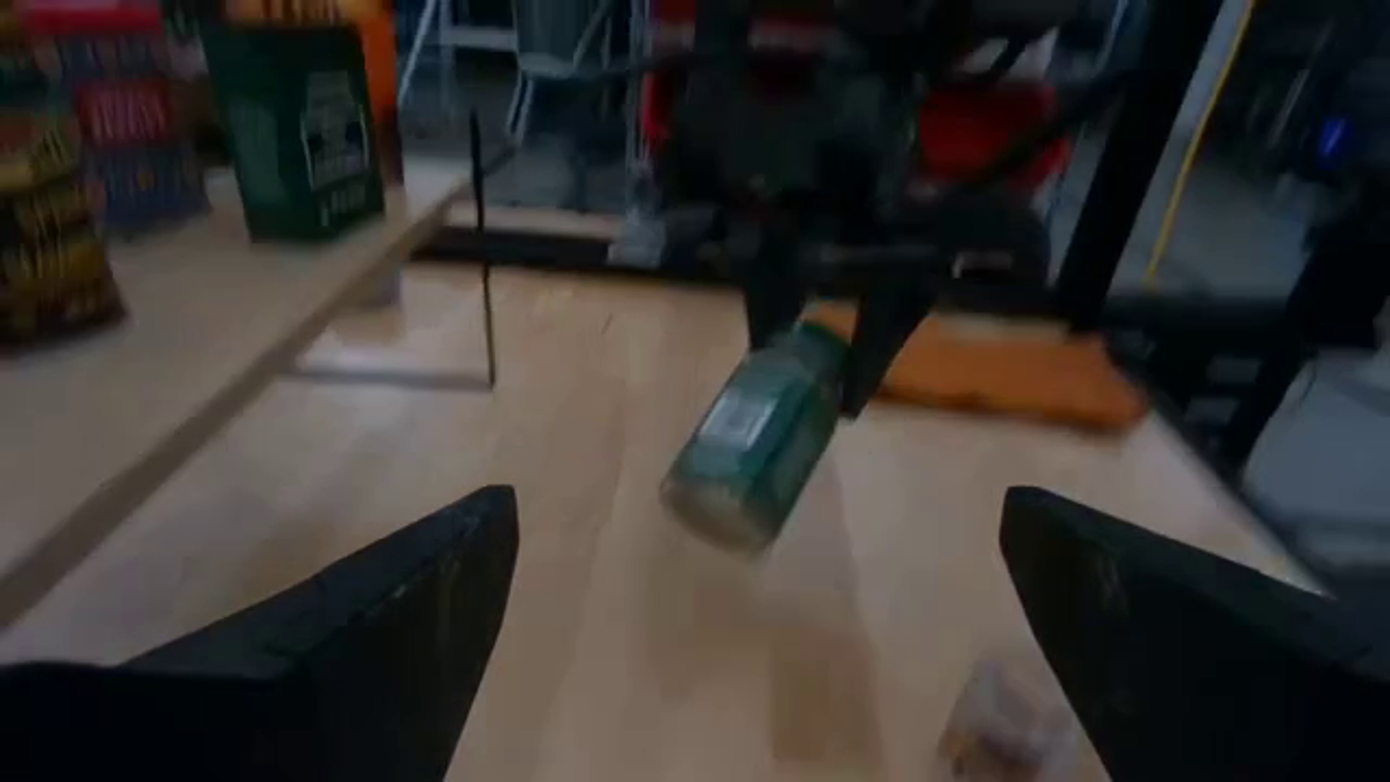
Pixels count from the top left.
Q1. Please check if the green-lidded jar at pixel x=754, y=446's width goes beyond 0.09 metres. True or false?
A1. False.

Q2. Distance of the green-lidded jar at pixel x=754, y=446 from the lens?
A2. Roughly 0.288 metres.

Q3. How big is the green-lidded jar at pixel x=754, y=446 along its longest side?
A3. I make the green-lidded jar at pixel x=754, y=446 about 0.111 metres.

